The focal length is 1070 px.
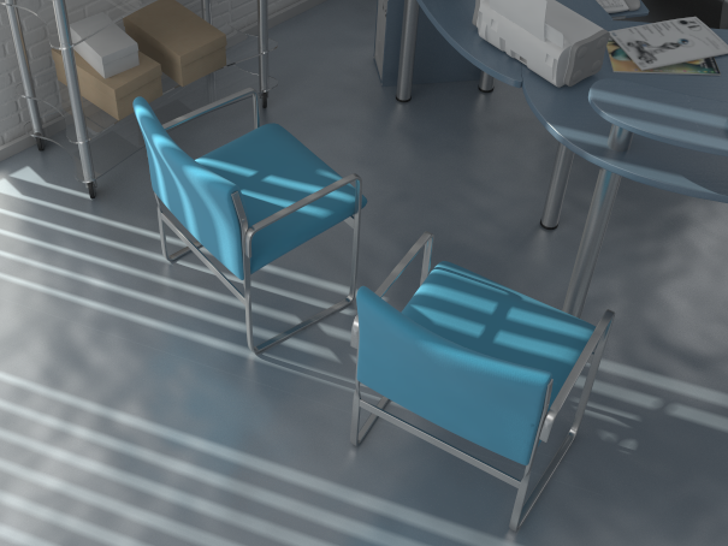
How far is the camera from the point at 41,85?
12.1 feet

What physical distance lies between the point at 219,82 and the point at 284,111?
28 cm

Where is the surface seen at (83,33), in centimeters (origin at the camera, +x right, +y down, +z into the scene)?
(-88, -75, 327)

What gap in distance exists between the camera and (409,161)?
3.94 metres

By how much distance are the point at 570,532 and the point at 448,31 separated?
1.47 m

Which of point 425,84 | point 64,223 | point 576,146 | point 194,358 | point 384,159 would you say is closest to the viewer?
point 576,146

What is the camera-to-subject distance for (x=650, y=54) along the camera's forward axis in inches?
124

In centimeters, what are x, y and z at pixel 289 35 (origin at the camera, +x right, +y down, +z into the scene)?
(-32, -101, 447)

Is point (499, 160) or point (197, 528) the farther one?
point (499, 160)

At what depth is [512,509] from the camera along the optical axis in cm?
296

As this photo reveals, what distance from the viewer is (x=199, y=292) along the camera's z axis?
11.3 feet

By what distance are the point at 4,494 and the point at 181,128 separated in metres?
1.64

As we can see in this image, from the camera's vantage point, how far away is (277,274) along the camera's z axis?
351 cm

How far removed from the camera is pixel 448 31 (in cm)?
319

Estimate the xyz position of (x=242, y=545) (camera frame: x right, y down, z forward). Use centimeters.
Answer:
(-32, 72, 283)

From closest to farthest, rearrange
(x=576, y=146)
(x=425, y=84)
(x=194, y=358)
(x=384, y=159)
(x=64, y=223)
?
1. (x=576, y=146)
2. (x=194, y=358)
3. (x=64, y=223)
4. (x=384, y=159)
5. (x=425, y=84)

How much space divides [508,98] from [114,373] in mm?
1949

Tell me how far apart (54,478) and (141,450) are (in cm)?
25

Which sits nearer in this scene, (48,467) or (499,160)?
(48,467)

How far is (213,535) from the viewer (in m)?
2.85

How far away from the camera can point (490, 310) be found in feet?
9.55

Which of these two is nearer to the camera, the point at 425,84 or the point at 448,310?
the point at 448,310

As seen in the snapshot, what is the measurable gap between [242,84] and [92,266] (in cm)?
98
